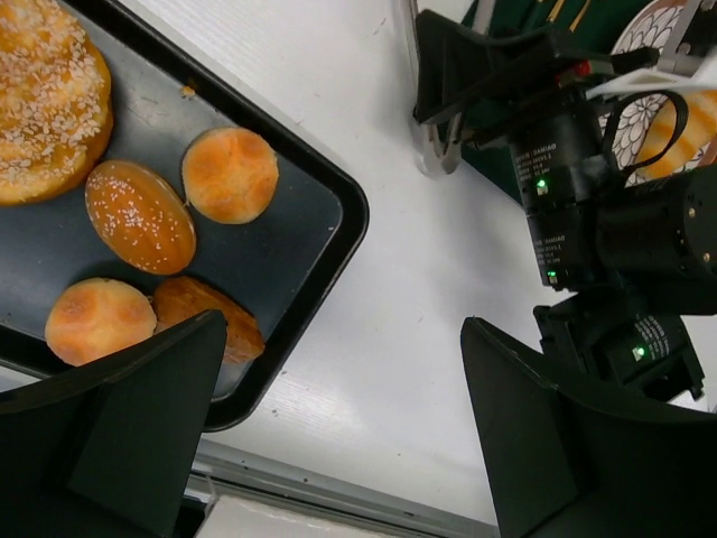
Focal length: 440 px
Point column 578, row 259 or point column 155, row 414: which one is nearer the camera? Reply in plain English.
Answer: Going with point column 155, row 414.
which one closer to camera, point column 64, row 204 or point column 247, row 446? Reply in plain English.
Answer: It looks like point column 64, row 204 is nearer.
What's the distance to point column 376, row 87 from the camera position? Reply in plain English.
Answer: Roughly 36.1 cm from the viewpoint.
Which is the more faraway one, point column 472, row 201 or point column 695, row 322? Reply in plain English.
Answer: Point column 695, row 322, by depth.
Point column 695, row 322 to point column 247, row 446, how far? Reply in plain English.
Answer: Close to 63.7 cm.
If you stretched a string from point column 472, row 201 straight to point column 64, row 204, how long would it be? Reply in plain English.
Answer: They're about 33.7 cm apart.
